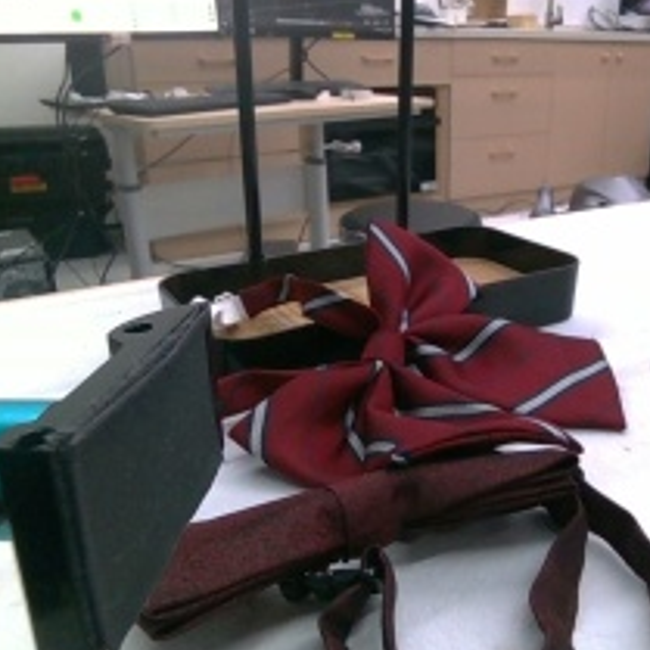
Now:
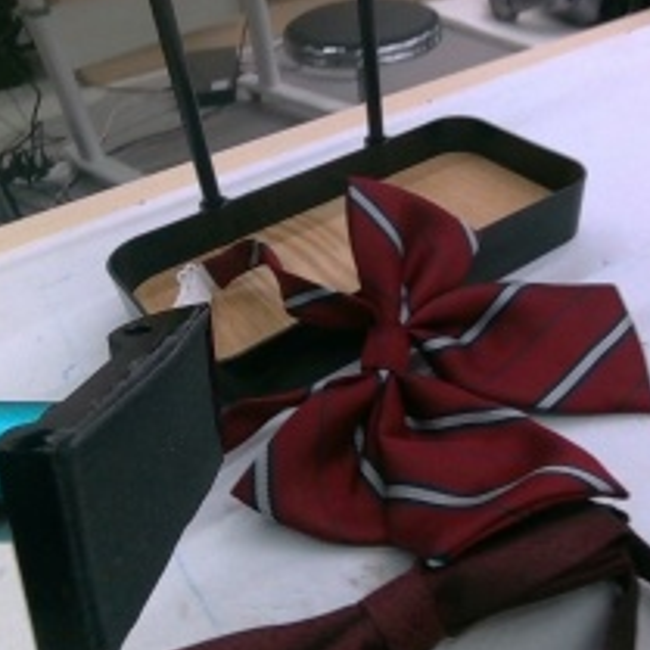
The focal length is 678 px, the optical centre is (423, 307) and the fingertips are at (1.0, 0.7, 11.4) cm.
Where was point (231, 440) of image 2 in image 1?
[234, 408]
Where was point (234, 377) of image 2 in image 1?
[242, 364]
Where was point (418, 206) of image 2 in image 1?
[428, 254]
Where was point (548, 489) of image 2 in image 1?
[507, 424]
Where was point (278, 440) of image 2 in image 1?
[277, 398]
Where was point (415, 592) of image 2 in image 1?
[376, 480]
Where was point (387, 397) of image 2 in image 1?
[380, 382]
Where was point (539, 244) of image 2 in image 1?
[536, 316]
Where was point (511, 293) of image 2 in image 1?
[500, 324]
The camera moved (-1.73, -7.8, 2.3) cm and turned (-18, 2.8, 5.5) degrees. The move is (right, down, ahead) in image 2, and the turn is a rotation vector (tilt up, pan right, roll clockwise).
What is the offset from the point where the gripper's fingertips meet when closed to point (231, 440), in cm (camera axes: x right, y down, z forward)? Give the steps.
Same point in image 1: (234, 408)
Lens distortion: small
Without the rotation = (234, 408) rotated by (18, -2.8, -5.5) degrees = (198, 213)
Shift in y = 213 - 440 = -227 px
Pixels from centre = 213 - 307 = -94 px
Depth = (focal length · move down - pixels from centre · move ahead) / shift = (678 · (-7.8) - (-94) · 2.3) / (-227) = (-5288.4 - (-216.2)) / (-227) = -5072.2 / (-227) = 22.3 cm
Right of the camera = (x - centre x) · depth / focal length = (231 - 423) · 22.3 / 678 = -6.3 cm
Down from the camera = (y - centre y) · depth / focal length = (440 - 307) · 22.3 / 678 = 4.4 cm
From the fingertips = (right, down, depth) - fingertips = (-6.3, 4.4, 22.3) - (1.0, 0.7, 11.4) = (-7.3, 3.7, 10.9) cm
Between the fingers? no
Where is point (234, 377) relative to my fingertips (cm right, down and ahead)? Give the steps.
Same point in image 1: (242, 364)
Lens distortion: small
Without the rotation = (242, 364) rotated by (18, -2.8, -5.5) degrees = (198, 167)
Shift in y = 167 - 377 = -210 px
Pixels from centre = 167 - 307 = -140 px
Depth = (focal length · move down - pixels from centre · move ahead) / shift = (678 · (-7.8) - (-140) · 2.3) / (-210) = (-5288.4 - (-322)) / (-210) = -4966.4 / (-210) = 23.6 cm
Right of the camera = (x - centre x) · depth / focal length = (234 - 423) · 23.6 / 678 = -6.6 cm
Down from the camera = (y - centre y) · depth / focal length = (377 - 307) · 23.6 / 678 = 2.4 cm
From the fingertips = (right, down, depth) - fingertips = (-6.6, 2.4, 23.6) - (1.0, 0.7, 11.4) = (-7.6, 1.7, 12.2) cm
Between the fingers? no
